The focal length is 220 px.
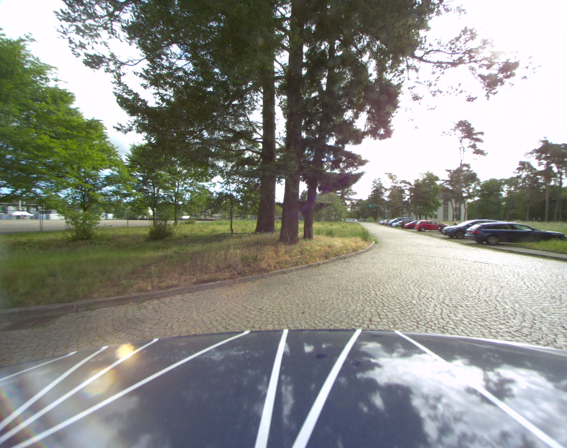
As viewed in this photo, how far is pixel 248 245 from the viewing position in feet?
29.3

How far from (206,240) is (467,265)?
444 inches

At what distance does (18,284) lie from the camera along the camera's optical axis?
15.0 ft

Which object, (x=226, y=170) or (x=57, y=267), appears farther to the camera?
(x=226, y=170)

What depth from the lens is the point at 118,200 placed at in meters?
19.7

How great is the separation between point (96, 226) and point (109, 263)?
23.6ft

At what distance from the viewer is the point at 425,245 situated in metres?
14.2

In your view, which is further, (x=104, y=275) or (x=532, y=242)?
(x=532, y=242)

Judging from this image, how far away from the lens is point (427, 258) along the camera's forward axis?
30.4 feet

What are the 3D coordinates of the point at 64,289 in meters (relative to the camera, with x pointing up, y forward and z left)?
(-1.38, 4.67, 4.65)

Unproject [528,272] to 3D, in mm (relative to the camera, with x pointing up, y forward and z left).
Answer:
(-1566, 6900, -7906)

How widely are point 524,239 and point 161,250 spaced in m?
20.0

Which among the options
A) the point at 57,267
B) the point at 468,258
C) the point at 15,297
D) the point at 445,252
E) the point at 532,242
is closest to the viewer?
the point at 15,297

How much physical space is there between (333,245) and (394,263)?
8.84 ft

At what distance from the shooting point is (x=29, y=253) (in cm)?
738

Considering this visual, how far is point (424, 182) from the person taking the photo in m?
73.8

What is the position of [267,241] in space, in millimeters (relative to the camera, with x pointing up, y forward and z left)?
(-751, 9429, 681)

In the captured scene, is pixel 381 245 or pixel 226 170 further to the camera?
pixel 381 245

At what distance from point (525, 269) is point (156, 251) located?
13.7 meters

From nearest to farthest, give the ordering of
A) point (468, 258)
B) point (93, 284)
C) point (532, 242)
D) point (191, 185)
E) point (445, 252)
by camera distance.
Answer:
1. point (93, 284)
2. point (468, 258)
3. point (445, 252)
4. point (532, 242)
5. point (191, 185)

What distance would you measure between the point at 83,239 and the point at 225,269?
963cm

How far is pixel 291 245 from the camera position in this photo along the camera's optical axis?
29.4 ft

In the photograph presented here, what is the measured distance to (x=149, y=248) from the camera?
9.33 metres
